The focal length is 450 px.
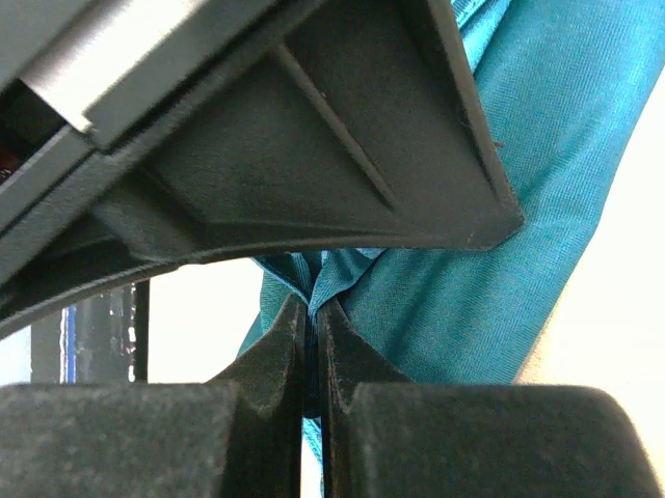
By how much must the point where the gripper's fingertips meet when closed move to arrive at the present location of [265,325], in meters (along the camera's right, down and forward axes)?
(-0.017, 0.010, 0.012)

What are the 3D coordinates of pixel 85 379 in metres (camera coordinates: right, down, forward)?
(-0.141, 0.074, 0.250)

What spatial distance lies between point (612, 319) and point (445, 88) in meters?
0.07

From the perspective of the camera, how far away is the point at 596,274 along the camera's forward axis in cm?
11.1

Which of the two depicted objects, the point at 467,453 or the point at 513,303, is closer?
the point at 467,453

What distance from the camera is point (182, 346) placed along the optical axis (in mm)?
206

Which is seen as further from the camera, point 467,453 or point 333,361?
point 333,361

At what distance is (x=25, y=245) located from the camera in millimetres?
67

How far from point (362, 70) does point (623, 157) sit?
2.81 inches

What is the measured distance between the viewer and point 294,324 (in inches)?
4.39

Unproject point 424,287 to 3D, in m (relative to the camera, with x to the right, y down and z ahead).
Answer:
(0.025, 0.011, 0.127)

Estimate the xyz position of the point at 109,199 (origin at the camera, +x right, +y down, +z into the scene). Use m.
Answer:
(-0.035, -0.008, 0.070)

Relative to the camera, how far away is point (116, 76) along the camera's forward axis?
5.3 cm

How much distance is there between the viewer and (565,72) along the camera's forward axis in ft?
0.37

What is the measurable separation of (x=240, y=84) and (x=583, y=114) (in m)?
0.09

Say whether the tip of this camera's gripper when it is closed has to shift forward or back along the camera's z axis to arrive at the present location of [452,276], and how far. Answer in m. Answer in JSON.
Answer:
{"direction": "back", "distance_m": 0.026}

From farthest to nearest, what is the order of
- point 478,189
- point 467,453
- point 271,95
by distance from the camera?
point 478,189 → point 271,95 → point 467,453

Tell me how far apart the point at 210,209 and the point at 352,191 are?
0.03 m

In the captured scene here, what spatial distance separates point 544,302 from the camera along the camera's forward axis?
0.374 feet

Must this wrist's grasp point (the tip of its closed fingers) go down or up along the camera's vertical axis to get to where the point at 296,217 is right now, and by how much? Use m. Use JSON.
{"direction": "up", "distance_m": 0.024}

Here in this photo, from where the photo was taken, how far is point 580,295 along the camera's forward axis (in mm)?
114

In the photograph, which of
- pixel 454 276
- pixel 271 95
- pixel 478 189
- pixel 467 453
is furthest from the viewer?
pixel 454 276

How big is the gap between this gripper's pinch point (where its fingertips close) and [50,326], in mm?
209

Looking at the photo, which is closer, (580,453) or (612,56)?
(580,453)

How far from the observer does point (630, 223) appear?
108mm

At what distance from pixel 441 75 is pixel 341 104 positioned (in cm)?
1.8

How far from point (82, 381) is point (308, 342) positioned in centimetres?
20.7
